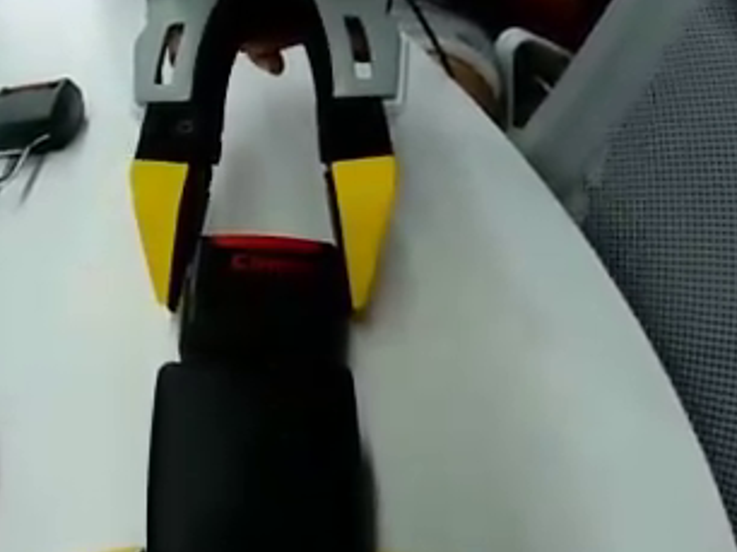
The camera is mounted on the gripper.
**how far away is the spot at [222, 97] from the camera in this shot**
around 183 millimeters

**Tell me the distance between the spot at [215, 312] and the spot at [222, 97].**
around 90 millimeters

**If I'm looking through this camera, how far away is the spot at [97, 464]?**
around 124 millimeters

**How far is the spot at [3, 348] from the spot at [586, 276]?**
around 245 millimeters

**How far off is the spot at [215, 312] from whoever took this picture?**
around 143 millimeters

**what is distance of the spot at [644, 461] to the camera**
around 163 millimeters

